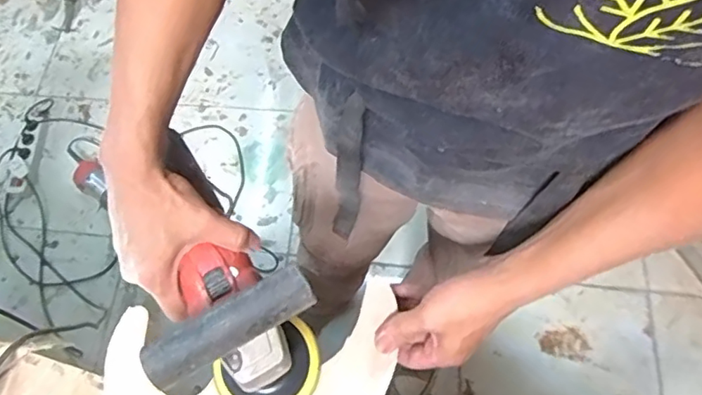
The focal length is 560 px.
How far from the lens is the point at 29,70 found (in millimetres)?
1541

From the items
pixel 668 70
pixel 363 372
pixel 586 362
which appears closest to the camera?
pixel 668 70

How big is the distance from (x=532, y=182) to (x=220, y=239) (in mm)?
253

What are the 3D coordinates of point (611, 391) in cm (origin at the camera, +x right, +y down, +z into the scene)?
(53.2, 39.8, 126.4)

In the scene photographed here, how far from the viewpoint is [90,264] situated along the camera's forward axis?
1305 millimetres

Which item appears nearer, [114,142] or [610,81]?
[610,81]

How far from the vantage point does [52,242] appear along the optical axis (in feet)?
4.374

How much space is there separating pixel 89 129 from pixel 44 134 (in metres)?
0.117

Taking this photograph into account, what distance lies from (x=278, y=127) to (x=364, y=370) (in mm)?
1025

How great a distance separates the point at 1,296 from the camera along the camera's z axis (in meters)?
1.256

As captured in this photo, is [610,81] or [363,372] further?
[363,372]

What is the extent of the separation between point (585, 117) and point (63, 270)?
4.247 feet

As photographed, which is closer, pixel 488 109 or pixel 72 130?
pixel 488 109

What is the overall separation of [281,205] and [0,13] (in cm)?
112.3

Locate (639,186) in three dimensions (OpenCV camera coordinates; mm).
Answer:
(194, -9, 409)

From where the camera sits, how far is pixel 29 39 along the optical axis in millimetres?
1581

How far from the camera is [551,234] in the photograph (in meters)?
0.462

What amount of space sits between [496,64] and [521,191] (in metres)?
0.217

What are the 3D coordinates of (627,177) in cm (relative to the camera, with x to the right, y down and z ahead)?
(19.1, -1.5, 41.9)

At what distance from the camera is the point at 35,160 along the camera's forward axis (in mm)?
1382

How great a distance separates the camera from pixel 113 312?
49.57 inches

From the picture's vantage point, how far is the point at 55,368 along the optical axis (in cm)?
55.1

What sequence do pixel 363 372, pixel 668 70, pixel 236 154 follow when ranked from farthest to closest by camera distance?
pixel 236 154 → pixel 363 372 → pixel 668 70
